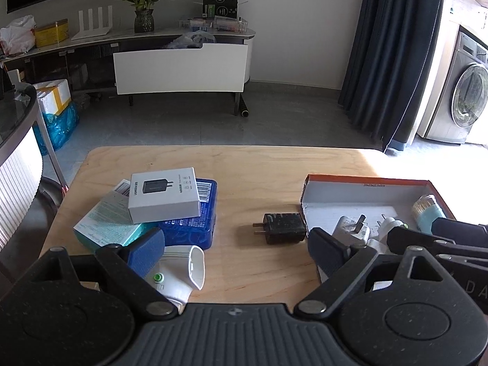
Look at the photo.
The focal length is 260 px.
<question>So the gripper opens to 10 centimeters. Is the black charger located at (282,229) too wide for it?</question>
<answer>No.</answer>
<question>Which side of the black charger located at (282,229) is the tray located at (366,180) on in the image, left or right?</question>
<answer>Right.</answer>
